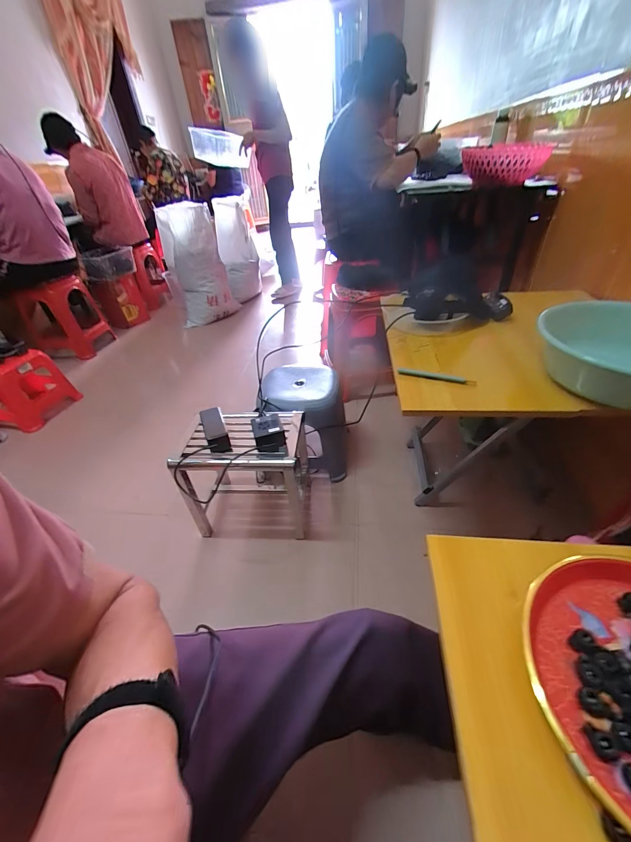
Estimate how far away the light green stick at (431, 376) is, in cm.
68.2
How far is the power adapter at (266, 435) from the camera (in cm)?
85.0
